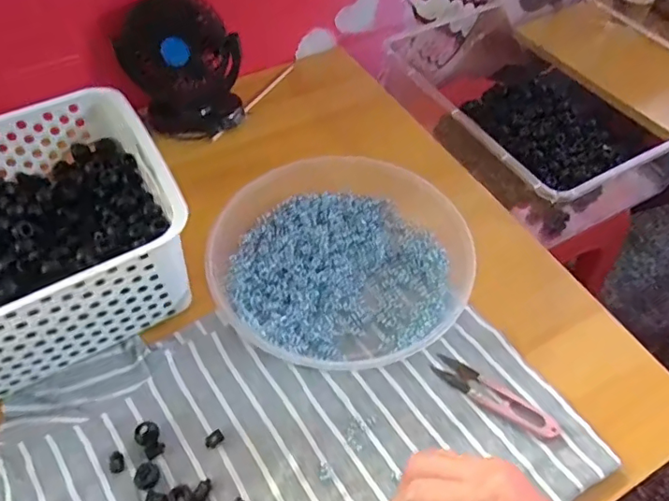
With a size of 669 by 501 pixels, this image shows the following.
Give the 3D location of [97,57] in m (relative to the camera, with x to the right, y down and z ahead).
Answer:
(-0.270, -0.220, 0.605)

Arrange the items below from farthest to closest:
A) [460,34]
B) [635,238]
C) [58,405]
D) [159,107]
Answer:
[635,238]
[460,34]
[159,107]
[58,405]

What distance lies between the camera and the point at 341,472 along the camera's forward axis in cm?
38.8

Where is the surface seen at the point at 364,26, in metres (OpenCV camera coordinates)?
(0.040, -0.303, 0.716)

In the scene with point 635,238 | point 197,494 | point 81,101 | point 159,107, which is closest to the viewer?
point 197,494

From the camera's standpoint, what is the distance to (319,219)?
51.3 centimetres

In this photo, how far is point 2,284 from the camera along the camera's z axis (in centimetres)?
40.7

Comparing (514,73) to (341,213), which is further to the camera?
(514,73)

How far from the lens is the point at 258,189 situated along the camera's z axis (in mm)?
514

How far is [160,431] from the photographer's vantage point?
40.1 centimetres

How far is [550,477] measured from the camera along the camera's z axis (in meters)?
0.383

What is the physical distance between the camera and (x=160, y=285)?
1.355 ft

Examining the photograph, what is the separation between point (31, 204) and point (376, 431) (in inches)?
14.07

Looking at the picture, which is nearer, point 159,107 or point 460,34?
point 159,107

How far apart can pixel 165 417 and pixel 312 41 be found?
20.01 inches

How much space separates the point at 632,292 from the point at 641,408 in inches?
30.84

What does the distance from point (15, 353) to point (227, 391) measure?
155 millimetres

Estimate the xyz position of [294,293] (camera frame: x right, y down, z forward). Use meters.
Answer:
(-0.035, 0.037, 0.460)

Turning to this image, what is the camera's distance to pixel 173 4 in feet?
1.761

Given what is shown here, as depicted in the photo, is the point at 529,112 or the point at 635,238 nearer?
the point at 529,112

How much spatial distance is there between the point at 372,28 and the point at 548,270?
0.418 meters

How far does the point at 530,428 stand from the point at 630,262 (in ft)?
3.083

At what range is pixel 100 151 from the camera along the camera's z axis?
502 mm
